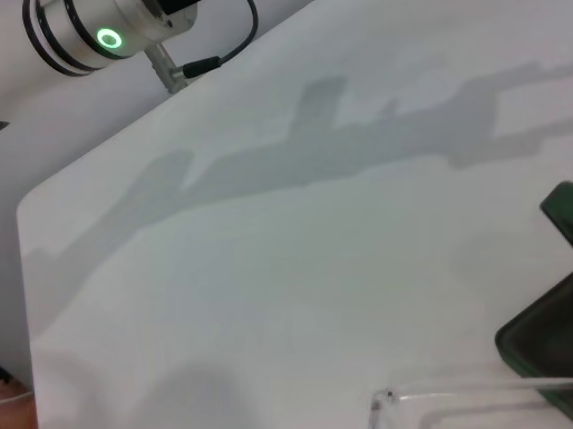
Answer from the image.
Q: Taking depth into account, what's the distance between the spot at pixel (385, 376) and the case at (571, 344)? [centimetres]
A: 9.5 cm.
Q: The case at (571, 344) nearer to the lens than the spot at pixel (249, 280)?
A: Yes.
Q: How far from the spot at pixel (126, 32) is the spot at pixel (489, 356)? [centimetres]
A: 25.0 cm.
